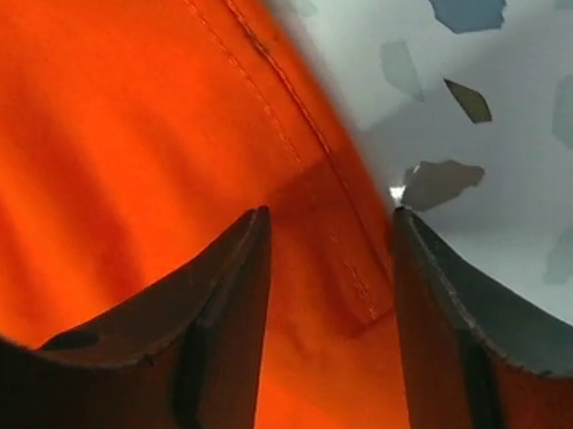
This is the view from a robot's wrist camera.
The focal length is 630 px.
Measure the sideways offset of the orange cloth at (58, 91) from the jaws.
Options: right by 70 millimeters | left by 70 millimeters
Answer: left by 70 millimeters
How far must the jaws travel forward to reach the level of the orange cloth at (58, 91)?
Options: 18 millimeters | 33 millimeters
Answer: 33 millimeters
